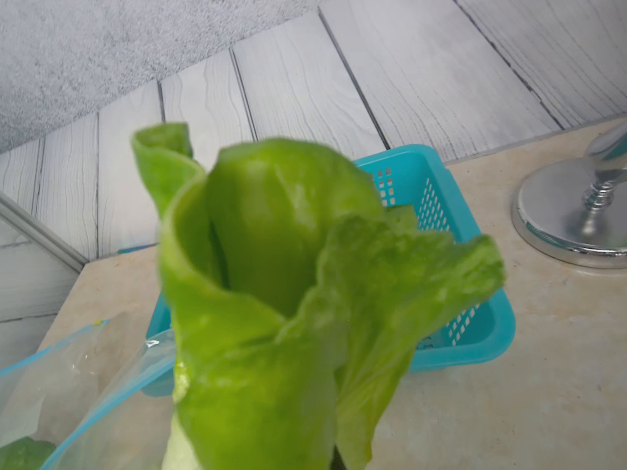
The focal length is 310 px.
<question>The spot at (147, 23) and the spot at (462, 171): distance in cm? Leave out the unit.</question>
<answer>48.1</answer>
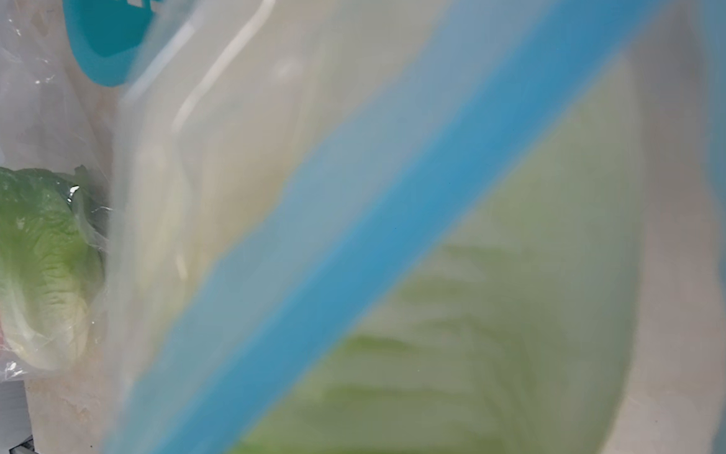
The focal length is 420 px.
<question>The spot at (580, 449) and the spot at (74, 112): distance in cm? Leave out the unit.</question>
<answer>47.2</answer>
